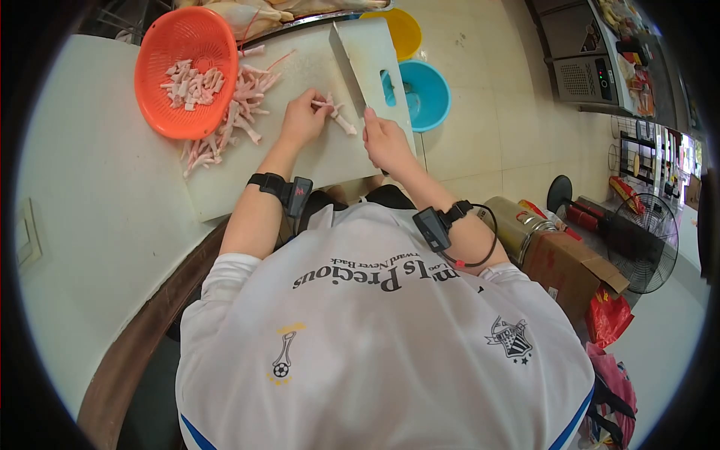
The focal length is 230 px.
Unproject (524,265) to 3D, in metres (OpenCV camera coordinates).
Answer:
(0.897, 0.221, 1.056)

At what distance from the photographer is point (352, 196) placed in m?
1.29

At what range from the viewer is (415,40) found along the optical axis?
78.6cm

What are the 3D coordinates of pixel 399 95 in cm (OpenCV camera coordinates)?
(8.1, -30.4, 46.8)

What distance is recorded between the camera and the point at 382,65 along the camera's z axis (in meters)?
0.44

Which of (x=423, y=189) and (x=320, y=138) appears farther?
(x=320, y=138)

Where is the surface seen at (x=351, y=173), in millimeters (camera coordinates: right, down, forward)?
(-31, -117, 507)

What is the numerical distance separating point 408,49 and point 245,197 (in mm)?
1024

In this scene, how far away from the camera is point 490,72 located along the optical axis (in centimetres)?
117.5

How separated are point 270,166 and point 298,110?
0.401 ft

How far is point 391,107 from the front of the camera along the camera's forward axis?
479 millimetres

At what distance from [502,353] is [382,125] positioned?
367mm

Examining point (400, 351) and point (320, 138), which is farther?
point (320, 138)

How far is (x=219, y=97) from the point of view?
38.0cm

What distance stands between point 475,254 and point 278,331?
1.005 ft

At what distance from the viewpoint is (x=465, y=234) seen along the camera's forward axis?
347 mm

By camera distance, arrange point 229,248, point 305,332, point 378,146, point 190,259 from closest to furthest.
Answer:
point 305,332
point 229,248
point 378,146
point 190,259

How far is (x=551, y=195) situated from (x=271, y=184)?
235.5 cm

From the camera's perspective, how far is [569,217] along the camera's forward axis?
1596 mm

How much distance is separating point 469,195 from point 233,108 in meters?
1.54

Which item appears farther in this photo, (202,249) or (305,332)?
(202,249)

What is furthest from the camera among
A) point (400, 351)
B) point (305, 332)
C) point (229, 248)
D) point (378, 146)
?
point (378, 146)

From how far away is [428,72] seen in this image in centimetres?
91.0
